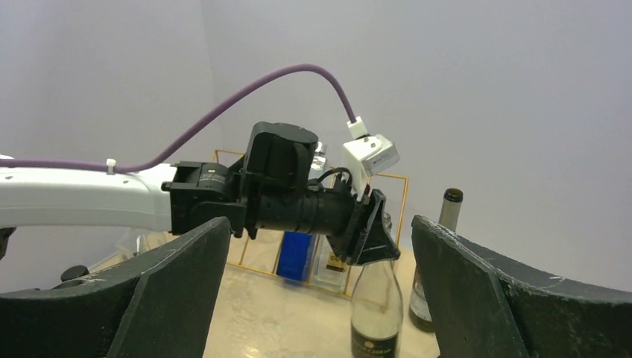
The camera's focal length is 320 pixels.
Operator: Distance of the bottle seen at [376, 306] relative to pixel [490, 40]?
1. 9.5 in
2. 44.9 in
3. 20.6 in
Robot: 3. 20.6 in
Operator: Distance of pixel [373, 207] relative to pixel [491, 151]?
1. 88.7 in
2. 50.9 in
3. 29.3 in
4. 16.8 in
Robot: 4. 16.8 in
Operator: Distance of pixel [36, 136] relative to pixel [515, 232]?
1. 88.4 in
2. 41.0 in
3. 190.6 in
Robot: 2. 41.0 in
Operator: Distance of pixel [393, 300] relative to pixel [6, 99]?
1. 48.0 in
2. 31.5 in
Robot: 2. 31.5 in
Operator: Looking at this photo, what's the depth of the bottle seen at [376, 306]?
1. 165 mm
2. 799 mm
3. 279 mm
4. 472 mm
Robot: 4. 472 mm
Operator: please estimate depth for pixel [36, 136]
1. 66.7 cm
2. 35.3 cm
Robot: 1. 66.7 cm
